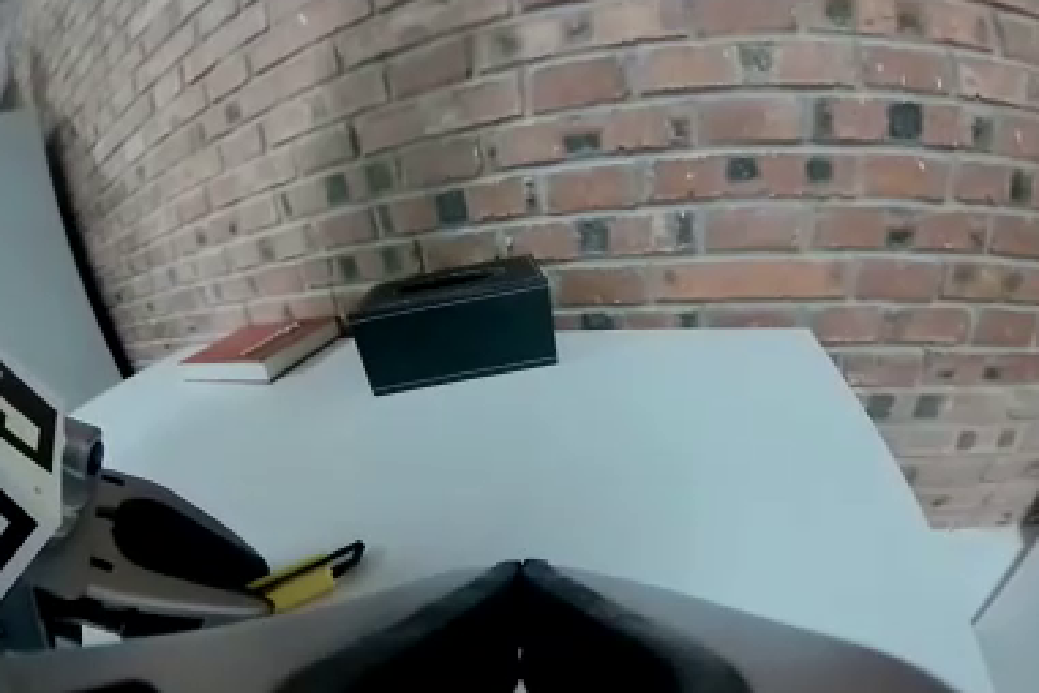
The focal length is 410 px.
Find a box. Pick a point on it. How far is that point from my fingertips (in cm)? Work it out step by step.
Where the fingertips would meet: at (506, 548), depth ≈ 10.7 cm
Box: at (478, 320), depth ≈ 39.3 cm
Forward = object depth - fingertip depth = 39.3 - 10.7 = 28.6 cm
Right of the fingertips ≈ -4.4 cm
Down from the fingertips ≈ -8.5 cm
Straight-line distance = √(forward² + right² + down²) = √(28.6² + (-4.4)² + (-8.5)²) = 30.2 cm
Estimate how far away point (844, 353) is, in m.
0.434
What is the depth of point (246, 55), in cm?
46.2
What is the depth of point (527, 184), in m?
0.459
